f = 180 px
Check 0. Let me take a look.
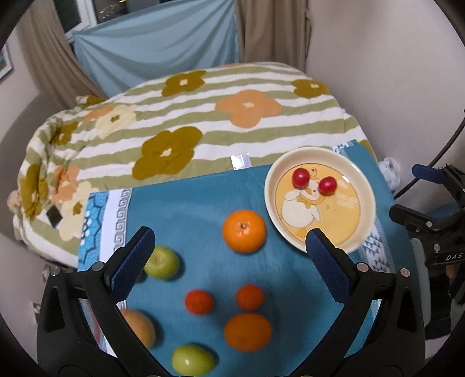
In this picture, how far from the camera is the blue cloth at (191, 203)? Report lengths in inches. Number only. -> 11.9
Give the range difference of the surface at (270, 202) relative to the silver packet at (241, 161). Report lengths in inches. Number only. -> -12.7
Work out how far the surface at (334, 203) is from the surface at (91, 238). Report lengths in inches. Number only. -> 18.2
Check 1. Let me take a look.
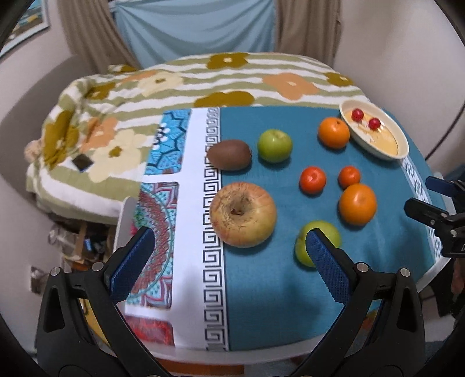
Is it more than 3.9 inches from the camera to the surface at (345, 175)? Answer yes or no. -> Yes
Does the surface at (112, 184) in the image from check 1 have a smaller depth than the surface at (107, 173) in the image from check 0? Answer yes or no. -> Yes
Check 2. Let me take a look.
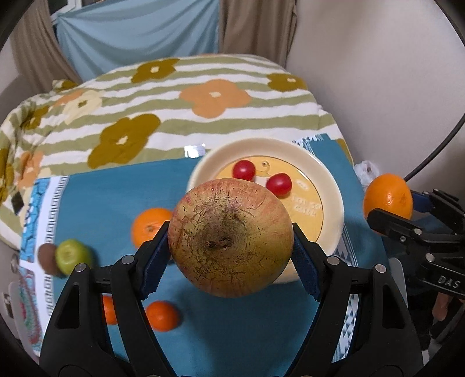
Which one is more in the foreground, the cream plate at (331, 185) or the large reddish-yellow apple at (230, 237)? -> large reddish-yellow apple
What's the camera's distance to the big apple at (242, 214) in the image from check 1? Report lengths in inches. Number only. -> 6.7
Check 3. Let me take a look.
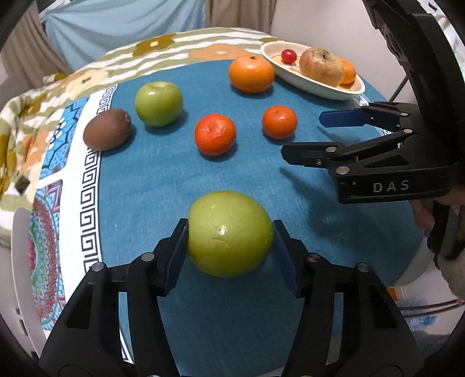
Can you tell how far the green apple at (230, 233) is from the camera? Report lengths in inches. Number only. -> 3.3
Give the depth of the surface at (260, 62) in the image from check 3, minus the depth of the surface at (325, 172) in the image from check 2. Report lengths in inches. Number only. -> -1.7
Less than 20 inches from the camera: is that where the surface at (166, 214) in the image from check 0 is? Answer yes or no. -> Yes
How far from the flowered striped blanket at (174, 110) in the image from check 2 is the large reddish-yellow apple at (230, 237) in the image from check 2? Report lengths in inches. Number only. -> 25.1
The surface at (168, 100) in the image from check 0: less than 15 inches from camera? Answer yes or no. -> No
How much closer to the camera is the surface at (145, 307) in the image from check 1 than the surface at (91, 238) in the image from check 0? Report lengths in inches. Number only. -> 4.2
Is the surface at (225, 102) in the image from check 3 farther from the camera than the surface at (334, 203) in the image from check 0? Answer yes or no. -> No
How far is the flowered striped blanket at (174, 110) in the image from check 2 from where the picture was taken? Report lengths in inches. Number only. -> 24.1
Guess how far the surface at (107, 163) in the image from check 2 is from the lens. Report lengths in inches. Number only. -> 18.5
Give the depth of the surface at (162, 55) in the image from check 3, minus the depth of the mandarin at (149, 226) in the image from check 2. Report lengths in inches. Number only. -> 20.4
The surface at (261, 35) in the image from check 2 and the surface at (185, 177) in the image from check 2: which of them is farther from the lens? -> surface at (261, 35) in the image from check 2
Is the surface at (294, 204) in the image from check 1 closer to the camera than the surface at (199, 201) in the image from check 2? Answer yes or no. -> No
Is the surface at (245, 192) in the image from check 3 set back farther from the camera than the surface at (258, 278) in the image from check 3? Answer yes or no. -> Yes
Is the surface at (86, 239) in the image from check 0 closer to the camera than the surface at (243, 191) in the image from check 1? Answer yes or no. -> No
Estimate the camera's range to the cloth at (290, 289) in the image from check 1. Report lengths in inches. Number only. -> 6.7
